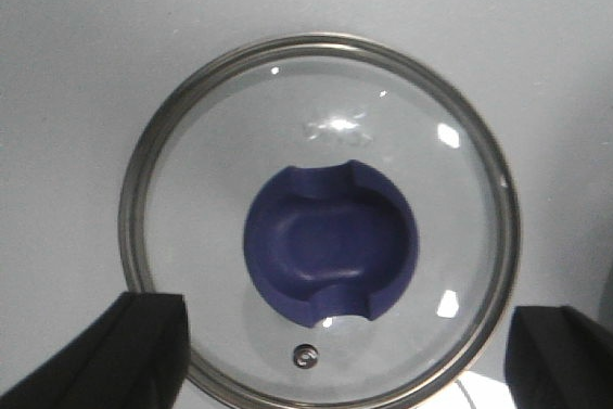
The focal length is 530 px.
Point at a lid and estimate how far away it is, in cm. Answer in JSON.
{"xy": [319, 191], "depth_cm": 19.0}
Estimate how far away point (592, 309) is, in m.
0.247
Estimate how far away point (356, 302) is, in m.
0.190
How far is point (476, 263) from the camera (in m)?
0.244
